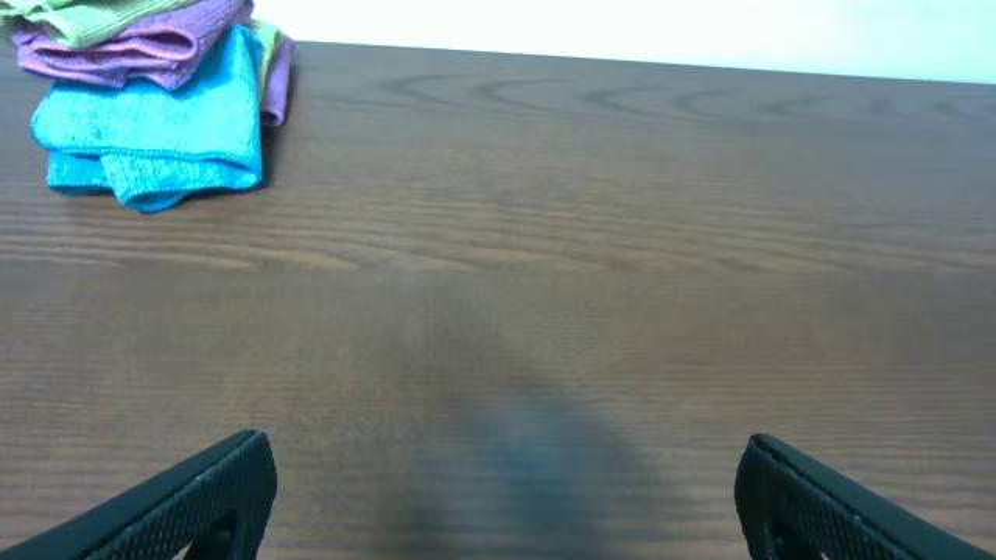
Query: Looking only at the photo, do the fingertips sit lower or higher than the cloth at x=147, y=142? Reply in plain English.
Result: In the photo, the fingertips appear lower than the cloth at x=147, y=142.
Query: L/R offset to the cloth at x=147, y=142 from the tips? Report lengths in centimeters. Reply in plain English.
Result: To line the gripper up with the cloth at x=147, y=142, it needs to move 22.7 cm to the left.
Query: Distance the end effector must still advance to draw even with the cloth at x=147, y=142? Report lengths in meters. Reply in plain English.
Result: Moving straight along its axis, the tool tip reaches the level of the cloth at x=147, y=142 after 0.256 m.
